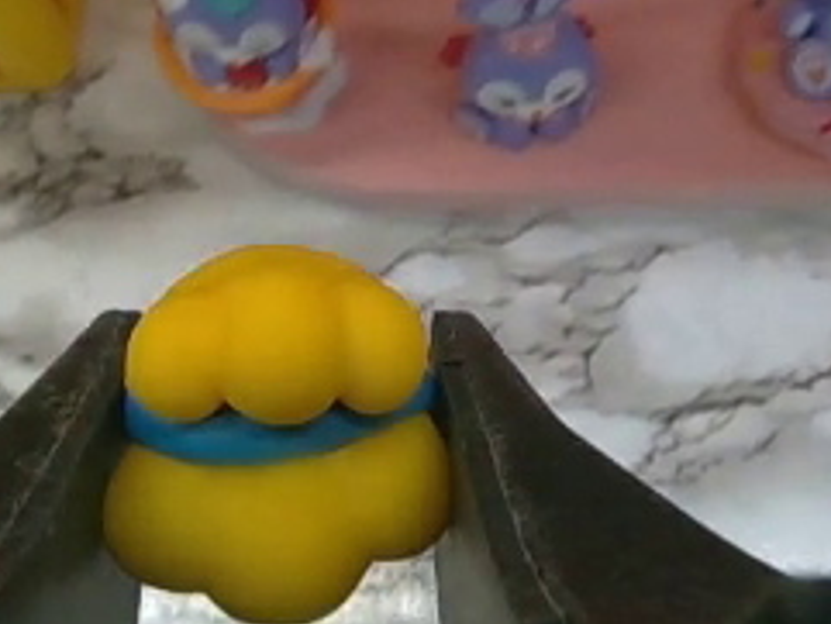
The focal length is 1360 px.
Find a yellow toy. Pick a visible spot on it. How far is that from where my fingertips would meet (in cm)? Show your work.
Where the fingertips would meet: at (291, 348), depth ≈ 14.9 cm
Yellow toy: at (281, 470), depth ≈ 11.8 cm
Forward = object depth − fingertip depth = 11.8 − 14.9 = -3.1 cm
Right of the fingertips ≈ 0.0 cm
Down from the fingertips ≈ 0.7 cm
Total distance = √(forward² + right² + down²) = √((-3.1)² + 0.0² + 0.7²) = 3.2 cm
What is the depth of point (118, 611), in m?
0.12
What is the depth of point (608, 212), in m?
0.42
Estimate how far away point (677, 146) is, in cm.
39.3
